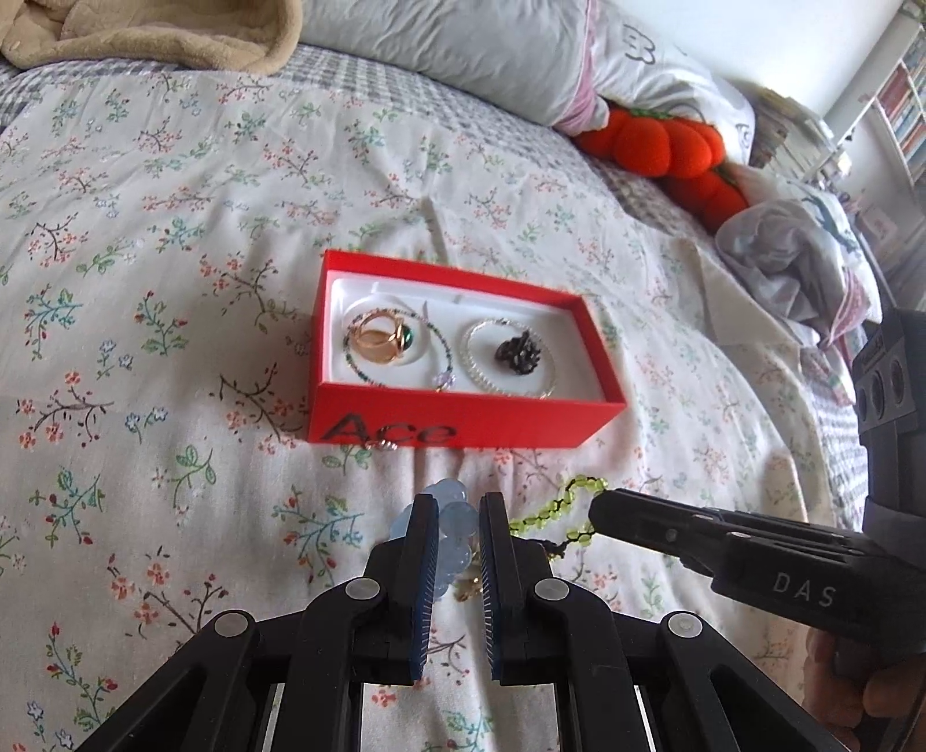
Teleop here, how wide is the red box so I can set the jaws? 109 millimeters
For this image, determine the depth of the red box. 221 millimeters
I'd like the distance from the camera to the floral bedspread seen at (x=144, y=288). 207 millimeters
